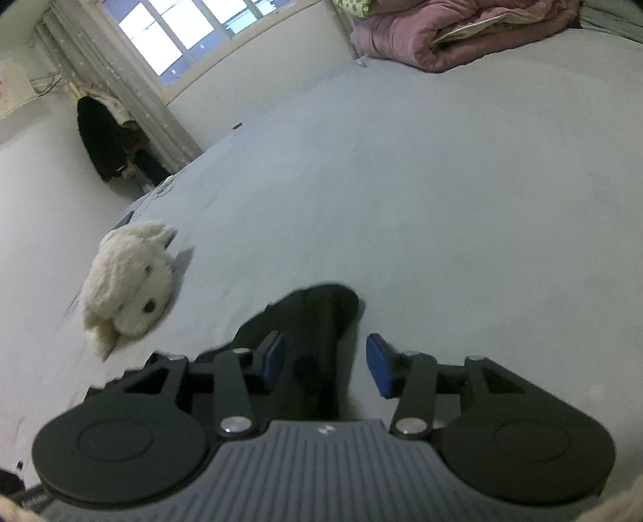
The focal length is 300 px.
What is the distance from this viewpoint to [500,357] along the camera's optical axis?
120 millimetres

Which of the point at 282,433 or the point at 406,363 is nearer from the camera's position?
the point at 282,433

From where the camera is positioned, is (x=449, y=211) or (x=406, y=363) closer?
(x=406, y=363)

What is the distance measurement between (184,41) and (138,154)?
39.62 inches

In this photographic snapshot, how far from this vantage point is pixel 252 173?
0.509 m

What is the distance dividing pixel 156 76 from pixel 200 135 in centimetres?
67.4

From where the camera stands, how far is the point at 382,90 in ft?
1.572

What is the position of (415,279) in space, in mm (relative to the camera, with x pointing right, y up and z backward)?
(56, -8, -179)

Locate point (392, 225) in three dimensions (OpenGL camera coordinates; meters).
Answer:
(0.052, 0.031, -0.223)

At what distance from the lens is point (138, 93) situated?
1.675 meters

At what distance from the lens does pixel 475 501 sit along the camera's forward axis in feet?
0.118

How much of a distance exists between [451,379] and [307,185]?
0.304 meters

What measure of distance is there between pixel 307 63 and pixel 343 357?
2148 mm

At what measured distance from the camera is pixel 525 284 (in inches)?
5.30

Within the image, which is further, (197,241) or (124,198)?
(124,198)

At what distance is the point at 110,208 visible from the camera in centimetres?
186.3

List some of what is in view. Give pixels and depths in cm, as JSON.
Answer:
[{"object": "garment", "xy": [322, 317], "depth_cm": 16.0}]

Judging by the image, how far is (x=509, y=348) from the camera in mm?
120
